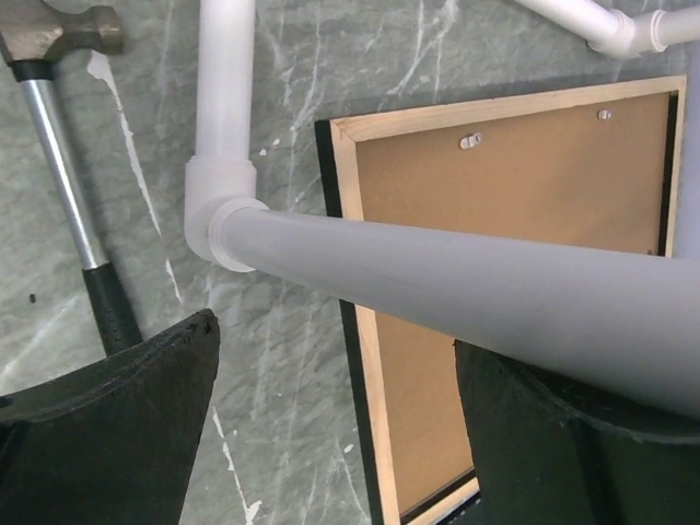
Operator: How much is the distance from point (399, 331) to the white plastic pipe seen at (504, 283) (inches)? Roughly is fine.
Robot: 10 in
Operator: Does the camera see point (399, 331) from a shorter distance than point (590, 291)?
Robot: No
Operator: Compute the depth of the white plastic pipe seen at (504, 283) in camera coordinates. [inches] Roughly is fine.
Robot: 4 in
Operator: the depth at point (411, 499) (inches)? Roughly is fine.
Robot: 15 in
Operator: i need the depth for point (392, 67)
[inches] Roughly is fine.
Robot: 12 in
